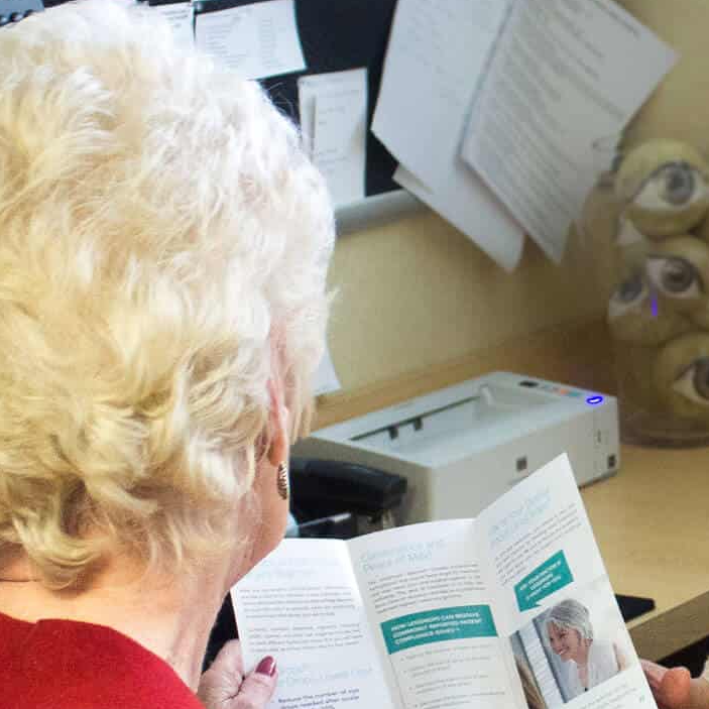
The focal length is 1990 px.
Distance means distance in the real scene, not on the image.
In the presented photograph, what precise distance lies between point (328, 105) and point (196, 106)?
4.29 ft

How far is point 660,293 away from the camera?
2487mm

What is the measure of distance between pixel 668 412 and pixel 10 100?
164 centimetres

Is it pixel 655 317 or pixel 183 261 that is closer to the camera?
pixel 183 261

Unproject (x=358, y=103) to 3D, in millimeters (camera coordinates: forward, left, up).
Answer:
(2340, -6, 289)

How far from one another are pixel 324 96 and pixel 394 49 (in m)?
0.13

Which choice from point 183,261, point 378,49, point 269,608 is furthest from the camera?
point 378,49

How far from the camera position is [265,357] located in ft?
3.29

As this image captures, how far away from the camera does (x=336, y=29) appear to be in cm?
230

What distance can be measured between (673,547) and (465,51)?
2.31 ft

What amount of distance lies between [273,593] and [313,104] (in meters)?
0.94

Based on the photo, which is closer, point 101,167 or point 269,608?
point 101,167

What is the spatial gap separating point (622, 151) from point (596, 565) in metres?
1.38

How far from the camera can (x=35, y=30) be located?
41.3 inches

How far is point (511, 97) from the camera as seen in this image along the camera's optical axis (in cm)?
250

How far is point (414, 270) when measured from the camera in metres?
2.45

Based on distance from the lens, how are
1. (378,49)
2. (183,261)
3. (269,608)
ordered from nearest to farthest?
1. (183,261)
2. (269,608)
3. (378,49)

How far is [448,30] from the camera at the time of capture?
8.00ft

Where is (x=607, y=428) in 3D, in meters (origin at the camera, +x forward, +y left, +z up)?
(2.34, -0.30, -0.09)

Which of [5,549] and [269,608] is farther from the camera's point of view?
[269,608]

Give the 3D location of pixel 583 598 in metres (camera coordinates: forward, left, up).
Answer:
(1.38, -0.16, -0.17)

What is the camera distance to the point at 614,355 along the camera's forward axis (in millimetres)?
2629

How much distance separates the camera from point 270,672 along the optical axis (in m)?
1.39
